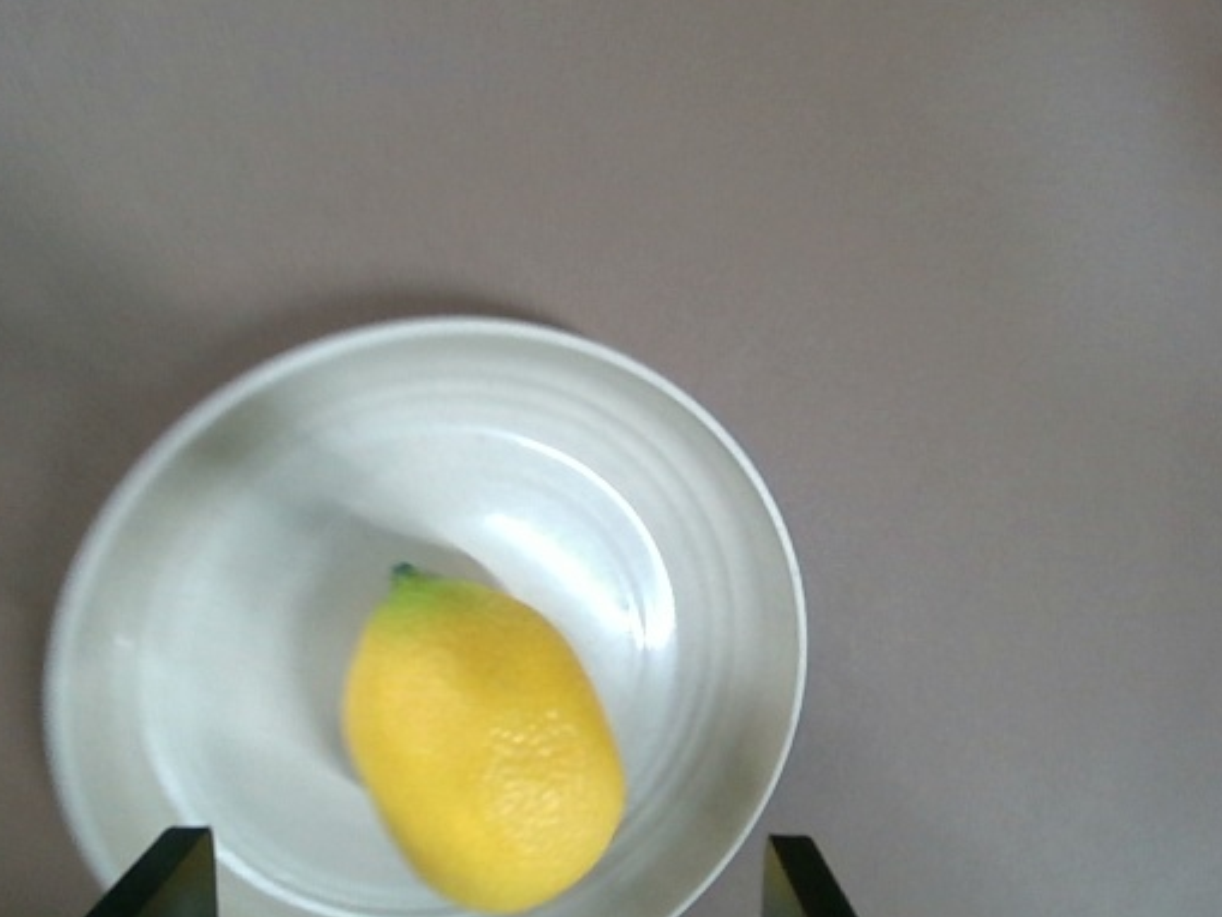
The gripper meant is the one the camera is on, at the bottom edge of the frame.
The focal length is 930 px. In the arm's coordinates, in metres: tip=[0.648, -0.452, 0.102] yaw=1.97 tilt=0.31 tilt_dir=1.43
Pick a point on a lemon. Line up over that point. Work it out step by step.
Lemon: pixel (481, 745)
Spot straight below the gripper: (449, 761)
Gap right in the picture ≈ 0.007 m
Gap up in the picture ≈ 0.004 m
Picture right, in the arm's axes = (cos(yaw), sin(yaw)) = (cos(1.97), sin(1.97)) = (-0.389, 0.921)
Picture up, in the arm's axes = (-sin(yaw), cos(yaw)) = (-0.921, -0.389)
Move = gap right × picture right + gap up × picture up = 0.007 × (-0.389, 0.921) + 0.004 × (-0.921, -0.389) = (-0.006, 0.005) m
New position = tip + move = (0.648, -0.452) + (-0.006, 0.005) = (0.642, -0.447) m
Distance to move = √((-0.006)² + 0.005²) = 0.008 m
Lined up already (within 0.02 m)? 0.008 < 0.02, so yes
